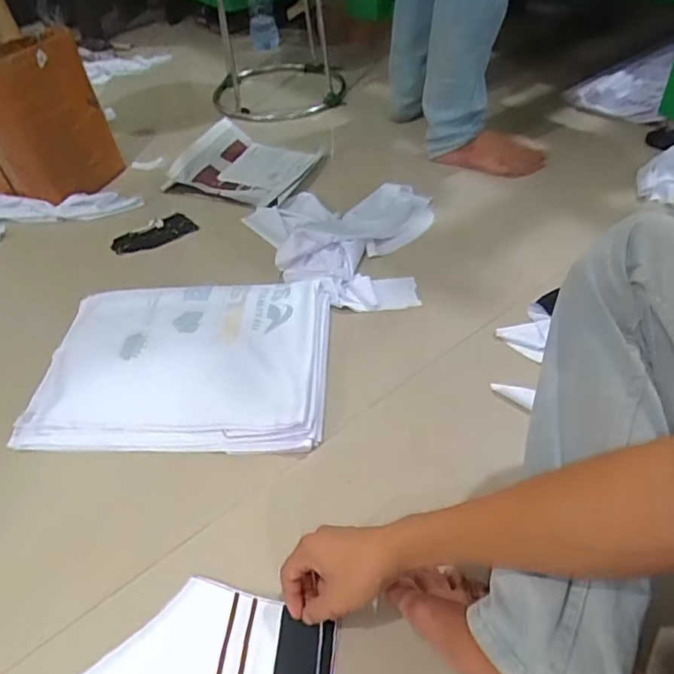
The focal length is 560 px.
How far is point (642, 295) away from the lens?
1.510ft

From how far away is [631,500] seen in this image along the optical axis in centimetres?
37.2

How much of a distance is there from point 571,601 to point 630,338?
21.4 cm

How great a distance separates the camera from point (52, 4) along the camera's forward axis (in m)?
2.20

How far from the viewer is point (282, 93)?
1685 millimetres

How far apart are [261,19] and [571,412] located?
198.8cm

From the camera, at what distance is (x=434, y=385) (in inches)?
29.64

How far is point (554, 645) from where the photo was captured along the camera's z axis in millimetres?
416

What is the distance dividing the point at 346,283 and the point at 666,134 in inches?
34.66

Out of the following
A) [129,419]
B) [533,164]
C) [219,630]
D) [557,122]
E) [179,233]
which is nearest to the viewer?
[219,630]

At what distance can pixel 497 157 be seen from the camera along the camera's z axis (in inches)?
45.89

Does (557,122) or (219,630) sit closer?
(219,630)

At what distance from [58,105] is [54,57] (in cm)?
9.5

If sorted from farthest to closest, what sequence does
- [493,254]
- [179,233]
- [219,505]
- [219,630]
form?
1. [179,233]
2. [493,254]
3. [219,505]
4. [219,630]

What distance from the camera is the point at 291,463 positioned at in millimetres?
671

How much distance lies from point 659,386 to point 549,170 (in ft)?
2.80

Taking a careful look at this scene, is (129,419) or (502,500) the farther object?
(129,419)

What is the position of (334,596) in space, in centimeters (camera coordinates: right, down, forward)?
(-0.2, 22.7, 49.9)

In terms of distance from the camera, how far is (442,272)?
92.6 cm

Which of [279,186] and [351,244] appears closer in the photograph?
[351,244]

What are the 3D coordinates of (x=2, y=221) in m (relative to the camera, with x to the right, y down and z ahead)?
(-0.676, -0.235, 1.145)

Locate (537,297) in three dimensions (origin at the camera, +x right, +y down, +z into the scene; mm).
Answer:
(320, -64, 884)

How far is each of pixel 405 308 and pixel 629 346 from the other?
0.44 m
